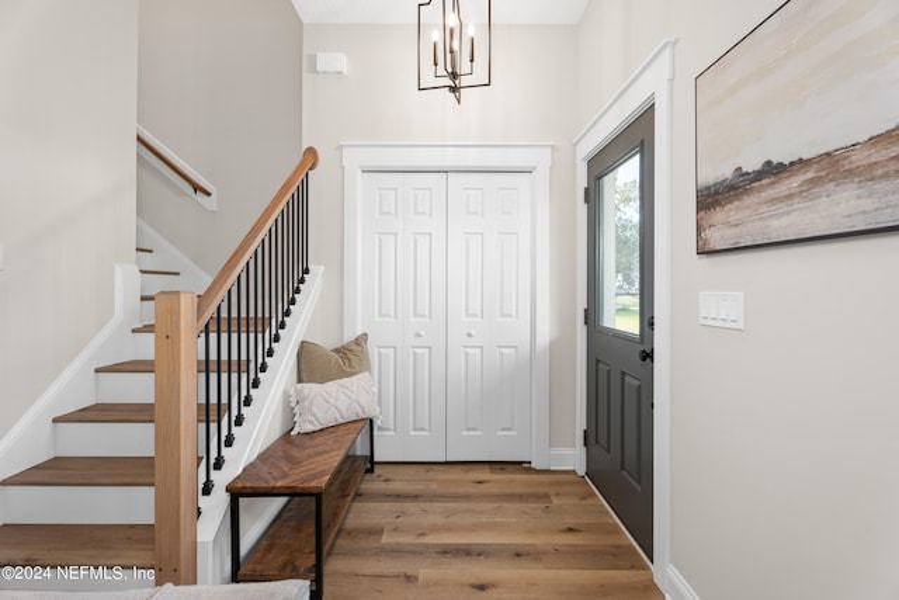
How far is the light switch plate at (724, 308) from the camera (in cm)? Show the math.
Edge pixels: (698, 310), (744, 310)
True size ~ 15.5 cm
Apparent size = 744 - 698 = 46 px
Focal length ~ 480 px
Depth = focal length * true size / apparent size = 480 * 15.5 / 46 = 161.7 cm
